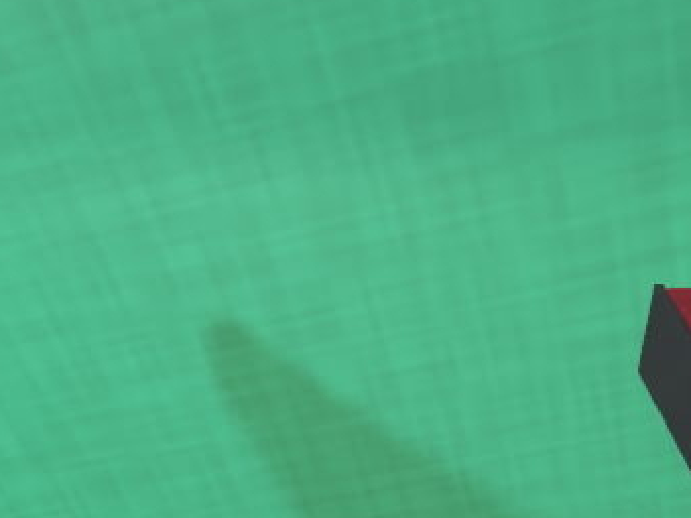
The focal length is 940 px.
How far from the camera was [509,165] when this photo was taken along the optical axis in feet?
0.572

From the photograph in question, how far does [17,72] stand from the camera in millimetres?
159

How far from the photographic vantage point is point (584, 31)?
16.0cm

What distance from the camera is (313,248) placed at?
18.3cm

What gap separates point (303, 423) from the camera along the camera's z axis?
21.0 cm

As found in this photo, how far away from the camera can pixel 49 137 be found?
0.166 m

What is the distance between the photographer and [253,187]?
6.87 inches

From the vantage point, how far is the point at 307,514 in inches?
8.93
